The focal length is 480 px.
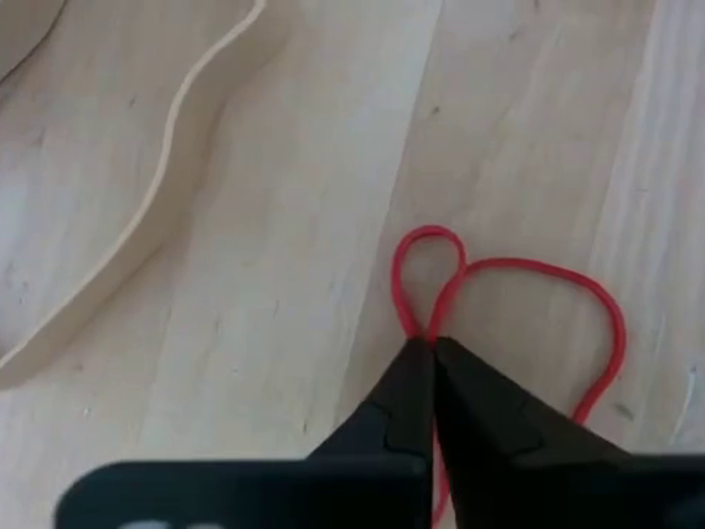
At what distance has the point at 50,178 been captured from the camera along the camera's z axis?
0.408ft

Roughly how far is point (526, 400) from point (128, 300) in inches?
3.79

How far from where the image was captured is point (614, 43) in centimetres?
10.2

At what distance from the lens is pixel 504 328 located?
10.4 cm

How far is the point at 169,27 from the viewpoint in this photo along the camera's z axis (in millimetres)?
119

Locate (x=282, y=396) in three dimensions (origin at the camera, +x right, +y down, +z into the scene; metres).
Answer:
(-0.016, 0.031, 0.113)

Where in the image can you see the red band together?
(426,331)

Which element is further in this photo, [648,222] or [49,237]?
[49,237]

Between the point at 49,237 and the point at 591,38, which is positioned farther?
the point at 49,237

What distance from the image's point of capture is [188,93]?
0.111 meters

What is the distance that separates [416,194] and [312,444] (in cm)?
6.3

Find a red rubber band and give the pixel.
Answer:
(528, 301)

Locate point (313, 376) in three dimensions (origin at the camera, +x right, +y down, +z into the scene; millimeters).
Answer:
(-9, 26, 112)

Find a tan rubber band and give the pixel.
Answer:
(85, 191)

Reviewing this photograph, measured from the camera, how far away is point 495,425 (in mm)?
64

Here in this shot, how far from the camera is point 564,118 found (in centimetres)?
10.3

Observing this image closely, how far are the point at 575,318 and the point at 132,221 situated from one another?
0.102 metres

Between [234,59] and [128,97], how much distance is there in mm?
30

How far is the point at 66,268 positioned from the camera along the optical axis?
123 millimetres
